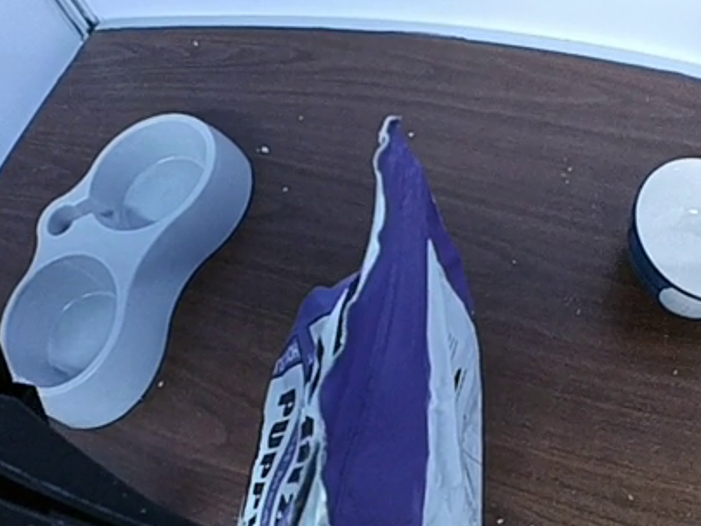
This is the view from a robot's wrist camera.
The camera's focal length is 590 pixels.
The z-distance from the camera to pixel (117, 106) is 63.5 cm.
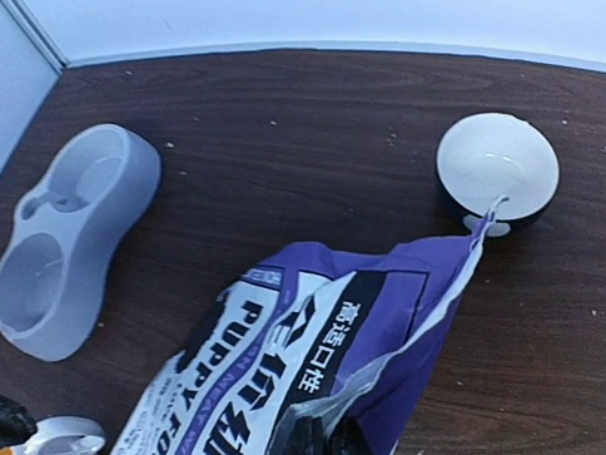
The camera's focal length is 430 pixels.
The z-distance from the camera to pixel (584, 300) is 32.1 cm.
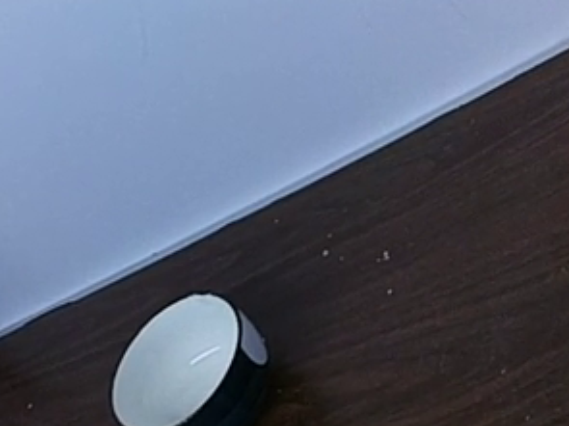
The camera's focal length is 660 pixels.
The z-distance from the camera to pixel (460, 186) is 48.3 cm.
